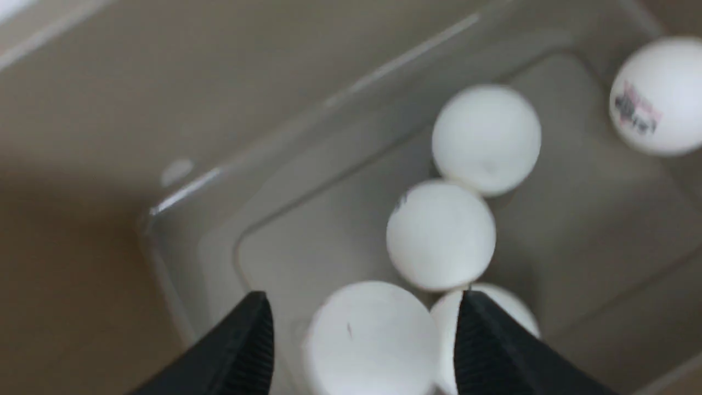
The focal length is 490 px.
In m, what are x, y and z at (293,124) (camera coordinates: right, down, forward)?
(-0.028, -0.037, 0.233)

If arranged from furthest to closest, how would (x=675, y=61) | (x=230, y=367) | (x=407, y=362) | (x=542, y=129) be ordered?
(x=542, y=129) > (x=675, y=61) > (x=407, y=362) > (x=230, y=367)

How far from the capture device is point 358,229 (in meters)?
0.22

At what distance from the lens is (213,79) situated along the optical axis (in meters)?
0.19

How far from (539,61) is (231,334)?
19.3 centimetres

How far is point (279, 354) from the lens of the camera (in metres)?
0.21

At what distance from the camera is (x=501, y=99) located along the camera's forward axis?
0.19m

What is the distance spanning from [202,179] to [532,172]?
0.15m

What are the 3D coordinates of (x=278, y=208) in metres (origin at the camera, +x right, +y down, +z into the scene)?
(-0.034, 0.002, 0.223)

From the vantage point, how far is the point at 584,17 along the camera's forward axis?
0.23 metres

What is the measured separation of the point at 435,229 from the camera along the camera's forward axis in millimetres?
183

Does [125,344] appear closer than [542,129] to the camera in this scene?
Yes

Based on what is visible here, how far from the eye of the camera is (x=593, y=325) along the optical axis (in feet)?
0.64

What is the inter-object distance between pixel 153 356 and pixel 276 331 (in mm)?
48

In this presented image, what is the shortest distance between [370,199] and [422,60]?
0.07 metres

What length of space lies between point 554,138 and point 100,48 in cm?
17.9

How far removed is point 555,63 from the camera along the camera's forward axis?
225 millimetres

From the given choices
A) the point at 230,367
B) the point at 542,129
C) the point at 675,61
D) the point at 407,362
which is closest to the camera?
the point at 230,367

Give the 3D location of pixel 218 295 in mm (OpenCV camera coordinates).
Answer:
(-58, 40, 216)

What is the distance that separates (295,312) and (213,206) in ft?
0.20

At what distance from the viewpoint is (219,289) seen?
0.709ft

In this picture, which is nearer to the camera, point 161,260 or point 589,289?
point 589,289

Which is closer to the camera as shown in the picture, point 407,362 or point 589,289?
point 407,362
